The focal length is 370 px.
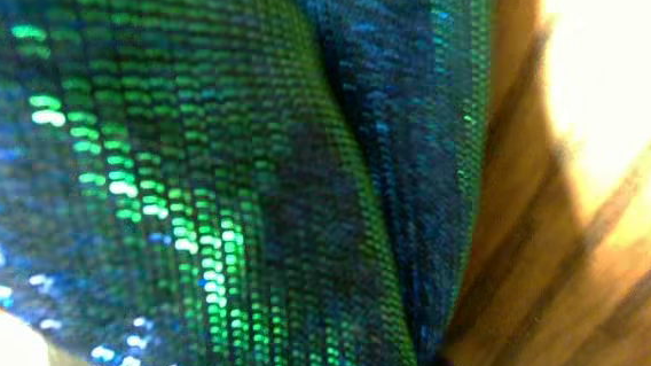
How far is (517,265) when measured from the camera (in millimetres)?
66

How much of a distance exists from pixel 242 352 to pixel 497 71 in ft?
0.188

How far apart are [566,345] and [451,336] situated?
22 millimetres

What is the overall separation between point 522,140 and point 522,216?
0.013 meters

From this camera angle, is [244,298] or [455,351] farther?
[455,351]

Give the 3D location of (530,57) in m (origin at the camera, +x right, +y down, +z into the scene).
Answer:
(0.029, -0.018, 0.053)

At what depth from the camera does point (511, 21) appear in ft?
0.174

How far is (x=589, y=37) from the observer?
4.8 cm

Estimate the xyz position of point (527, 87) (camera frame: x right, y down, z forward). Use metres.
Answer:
(0.030, -0.014, 0.055)

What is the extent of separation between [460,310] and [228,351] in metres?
0.048

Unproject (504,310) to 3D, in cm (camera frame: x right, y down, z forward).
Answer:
(3.4, 2.4, 7.0)

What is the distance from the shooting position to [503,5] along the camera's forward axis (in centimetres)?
5.3

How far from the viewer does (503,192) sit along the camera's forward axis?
0.206 feet

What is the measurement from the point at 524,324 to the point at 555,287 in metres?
0.011

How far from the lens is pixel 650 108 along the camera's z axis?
4.7 cm

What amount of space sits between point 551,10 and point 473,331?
0.060 m

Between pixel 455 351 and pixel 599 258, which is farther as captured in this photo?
pixel 455 351

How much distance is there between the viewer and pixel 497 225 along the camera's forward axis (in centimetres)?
6.5

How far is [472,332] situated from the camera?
7.7 cm

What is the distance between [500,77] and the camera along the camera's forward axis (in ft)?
0.186
